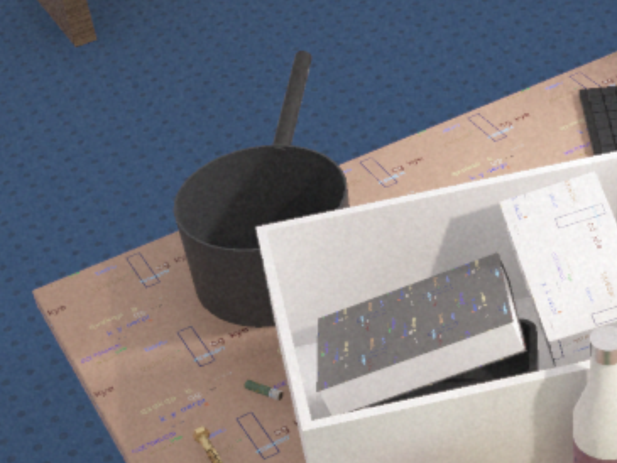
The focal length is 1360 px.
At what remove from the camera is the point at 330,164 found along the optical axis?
5.219ft

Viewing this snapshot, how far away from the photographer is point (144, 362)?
152.8cm

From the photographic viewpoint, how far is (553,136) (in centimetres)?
176.5

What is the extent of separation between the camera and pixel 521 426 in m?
1.220

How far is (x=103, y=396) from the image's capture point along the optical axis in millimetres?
1493

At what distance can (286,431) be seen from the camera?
1414 mm

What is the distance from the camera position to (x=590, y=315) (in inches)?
48.93

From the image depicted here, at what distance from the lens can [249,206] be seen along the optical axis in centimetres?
167.5
